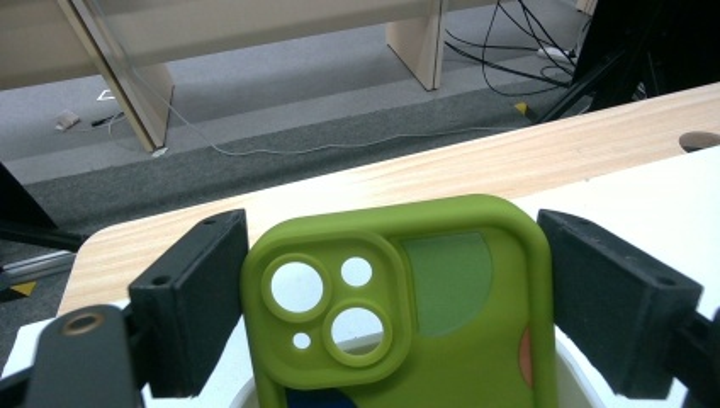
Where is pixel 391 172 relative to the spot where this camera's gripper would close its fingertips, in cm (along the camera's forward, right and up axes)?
(23.1, 2.0, 3.7)

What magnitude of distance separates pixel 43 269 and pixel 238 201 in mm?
1172

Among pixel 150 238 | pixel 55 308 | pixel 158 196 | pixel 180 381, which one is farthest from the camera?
pixel 158 196

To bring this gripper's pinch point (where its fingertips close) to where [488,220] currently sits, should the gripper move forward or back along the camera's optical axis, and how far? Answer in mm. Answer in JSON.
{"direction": "back", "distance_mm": 28}

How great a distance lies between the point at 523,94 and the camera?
1.566 meters

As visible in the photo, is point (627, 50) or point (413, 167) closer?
point (413, 167)

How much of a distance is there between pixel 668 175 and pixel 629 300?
30.5 centimetres

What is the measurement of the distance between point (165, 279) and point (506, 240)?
0.074 meters

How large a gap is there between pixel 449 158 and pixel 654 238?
0.170 metres

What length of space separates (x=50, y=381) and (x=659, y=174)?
38.0 cm

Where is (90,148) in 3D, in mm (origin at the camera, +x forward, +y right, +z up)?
(1531, -1126, 234)

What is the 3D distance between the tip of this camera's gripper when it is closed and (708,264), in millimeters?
257

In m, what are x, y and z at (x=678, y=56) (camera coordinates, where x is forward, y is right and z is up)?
(1.077, 0.938, 0.434)

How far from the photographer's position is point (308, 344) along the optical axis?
90 mm

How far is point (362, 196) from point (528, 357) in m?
0.239

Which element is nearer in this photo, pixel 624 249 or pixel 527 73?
pixel 624 249

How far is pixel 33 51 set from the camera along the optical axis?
1.158 metres

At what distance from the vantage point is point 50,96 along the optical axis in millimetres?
1860

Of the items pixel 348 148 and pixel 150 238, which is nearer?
pixel 150 238

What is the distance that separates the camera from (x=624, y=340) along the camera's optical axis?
2.73 inches

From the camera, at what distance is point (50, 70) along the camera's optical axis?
1206mm

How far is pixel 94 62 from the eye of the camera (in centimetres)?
123.0

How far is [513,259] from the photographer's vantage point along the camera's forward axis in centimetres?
8.9

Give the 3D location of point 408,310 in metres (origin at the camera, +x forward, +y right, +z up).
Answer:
(0.087, 0.012, -0.025)

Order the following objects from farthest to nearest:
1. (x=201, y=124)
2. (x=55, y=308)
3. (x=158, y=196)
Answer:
1. (x=201, y=124)
2. (x=158, y=196)
3. (x=55, y=308)

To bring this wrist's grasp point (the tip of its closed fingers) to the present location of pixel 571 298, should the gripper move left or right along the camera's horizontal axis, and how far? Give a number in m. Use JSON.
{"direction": "right", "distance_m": 0.039}

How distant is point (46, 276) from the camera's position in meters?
1.124
